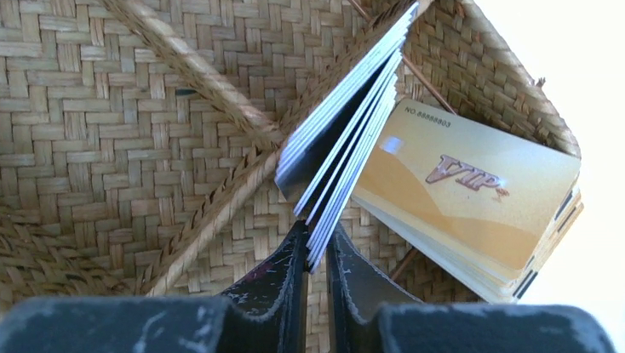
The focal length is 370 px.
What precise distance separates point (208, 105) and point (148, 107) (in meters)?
0.024

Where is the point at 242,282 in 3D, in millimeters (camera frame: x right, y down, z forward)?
(-16, 25, 86)

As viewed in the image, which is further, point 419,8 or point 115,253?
point 115,253

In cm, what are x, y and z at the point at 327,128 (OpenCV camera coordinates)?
(0.4, -1.3, 9.9)

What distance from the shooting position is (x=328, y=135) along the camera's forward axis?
100mm

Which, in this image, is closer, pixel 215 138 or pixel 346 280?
pixel 346 280

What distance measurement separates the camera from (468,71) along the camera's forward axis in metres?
0.163

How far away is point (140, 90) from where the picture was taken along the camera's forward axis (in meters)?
0.156

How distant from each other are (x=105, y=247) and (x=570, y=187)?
0.623ft

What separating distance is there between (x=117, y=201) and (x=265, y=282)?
0.339 feet

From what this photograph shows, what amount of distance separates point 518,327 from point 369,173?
13.6 centimetres

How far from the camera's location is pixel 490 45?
13.6 centimetres

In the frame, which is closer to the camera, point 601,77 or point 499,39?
point 499,39

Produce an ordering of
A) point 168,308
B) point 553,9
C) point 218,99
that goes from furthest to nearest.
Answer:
1. point 553,9
2. point 218,99
3. point 168,308

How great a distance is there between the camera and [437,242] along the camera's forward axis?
0.145m

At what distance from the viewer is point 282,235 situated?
18.0 centimetres

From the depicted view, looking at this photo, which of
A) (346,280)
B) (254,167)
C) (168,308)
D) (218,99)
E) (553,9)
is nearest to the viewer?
(168,308)

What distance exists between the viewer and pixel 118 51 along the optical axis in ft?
0.501

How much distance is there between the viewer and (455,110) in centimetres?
19.5

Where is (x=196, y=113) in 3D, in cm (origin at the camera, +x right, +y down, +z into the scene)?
(-5.1, -2.8, 16.3)

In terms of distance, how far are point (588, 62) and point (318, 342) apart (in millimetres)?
240

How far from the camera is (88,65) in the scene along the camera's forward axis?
0.494 ft

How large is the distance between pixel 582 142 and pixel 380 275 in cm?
21.9
